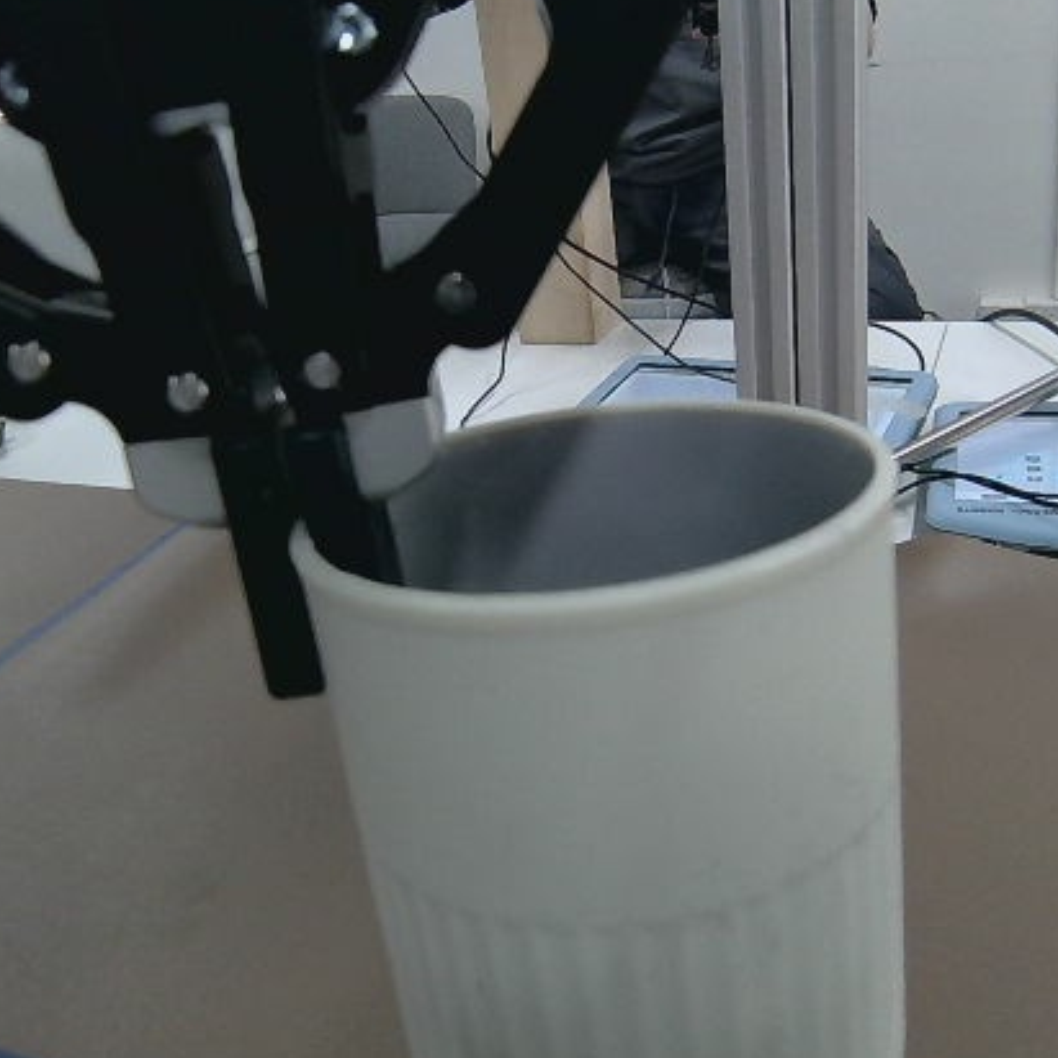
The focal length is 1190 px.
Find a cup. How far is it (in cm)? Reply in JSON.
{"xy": [613, 706], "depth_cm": 16.0}
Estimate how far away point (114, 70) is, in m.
0.15
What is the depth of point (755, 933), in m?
0.18
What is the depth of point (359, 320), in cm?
16.9
